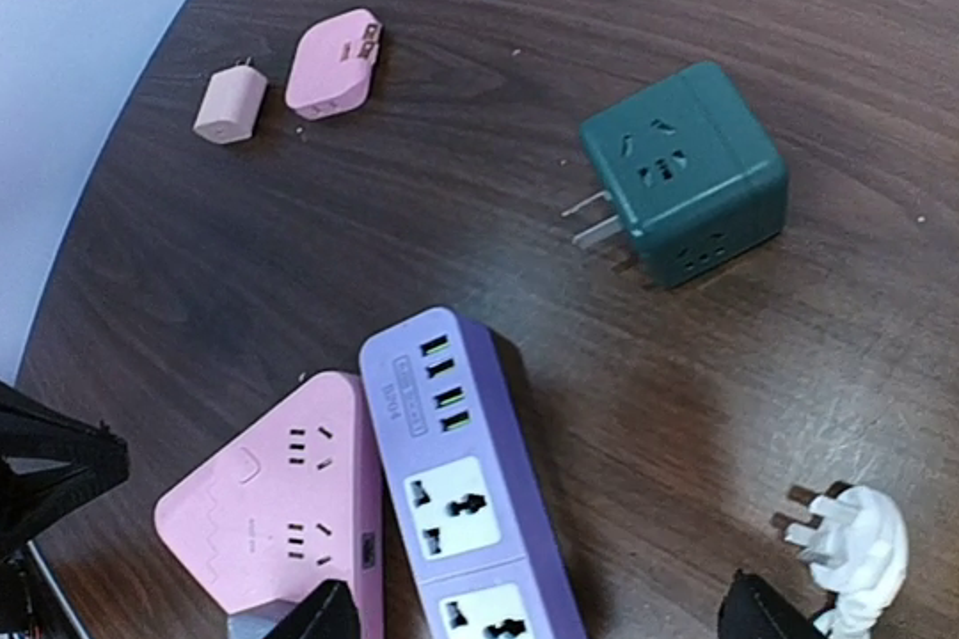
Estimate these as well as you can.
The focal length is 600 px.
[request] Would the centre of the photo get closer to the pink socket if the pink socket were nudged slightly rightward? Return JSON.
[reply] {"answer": "yes"}
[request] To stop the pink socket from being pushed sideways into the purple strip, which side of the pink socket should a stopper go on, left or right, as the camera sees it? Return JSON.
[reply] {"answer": "right"}
